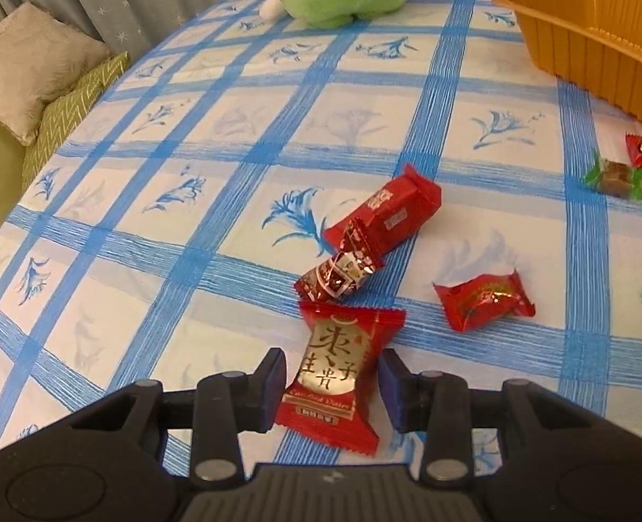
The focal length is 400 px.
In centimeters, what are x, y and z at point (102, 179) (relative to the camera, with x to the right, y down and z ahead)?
(-22.1, -8.2, 34.9)

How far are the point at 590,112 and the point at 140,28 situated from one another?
1159 mm

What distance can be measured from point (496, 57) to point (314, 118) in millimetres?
183

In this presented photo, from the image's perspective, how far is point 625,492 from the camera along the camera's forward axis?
0.138 ft

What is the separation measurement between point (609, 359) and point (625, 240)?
77mm

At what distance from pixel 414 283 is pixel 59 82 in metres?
1.16

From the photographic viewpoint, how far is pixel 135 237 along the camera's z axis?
0.926 ft

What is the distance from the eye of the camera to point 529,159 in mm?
233

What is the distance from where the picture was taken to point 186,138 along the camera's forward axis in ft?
1.13

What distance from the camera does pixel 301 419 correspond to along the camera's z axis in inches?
6.21

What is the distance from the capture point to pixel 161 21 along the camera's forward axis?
87.9cm

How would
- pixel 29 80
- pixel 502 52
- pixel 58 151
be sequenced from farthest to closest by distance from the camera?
1. pixel 29 80
2. pixel 58 151
3. pixel 502 52

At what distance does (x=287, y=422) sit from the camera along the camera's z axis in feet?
0.53

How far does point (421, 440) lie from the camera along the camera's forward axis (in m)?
0.16

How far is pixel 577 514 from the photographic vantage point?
4.2cm

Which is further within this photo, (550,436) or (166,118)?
(166,118)

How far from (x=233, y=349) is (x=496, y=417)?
151mm

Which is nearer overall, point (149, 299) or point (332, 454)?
point (332, 454)

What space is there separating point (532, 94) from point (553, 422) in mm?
290

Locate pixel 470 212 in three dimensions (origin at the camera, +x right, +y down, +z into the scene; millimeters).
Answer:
(88, -29, 221)

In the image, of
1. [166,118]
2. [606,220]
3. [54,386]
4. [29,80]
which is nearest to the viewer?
[606,220]

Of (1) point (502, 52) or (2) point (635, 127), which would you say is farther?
(1) point (502, 52)

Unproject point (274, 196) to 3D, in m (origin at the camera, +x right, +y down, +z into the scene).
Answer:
(-0.032, -0.044, 0.268)
